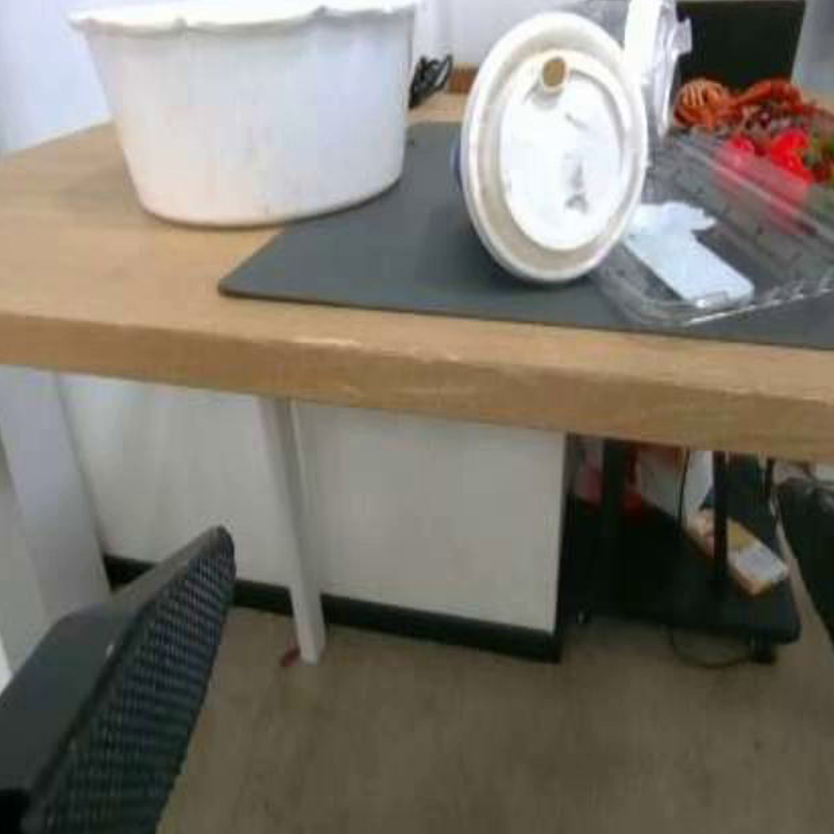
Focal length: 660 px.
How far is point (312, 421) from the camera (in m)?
1.09
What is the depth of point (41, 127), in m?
1.01
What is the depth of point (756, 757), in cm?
102.0
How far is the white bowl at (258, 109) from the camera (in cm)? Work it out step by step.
Physical size ≈ 18.2 cm
Edges: (113, 117), (406, 101)
Size in the image = √((406 − 113)² + (117 − 101)²) = 293 px
Distance from the camera = focal length × physical size / size in the image = 660 × 18.2 / 293 = 41.0 cm
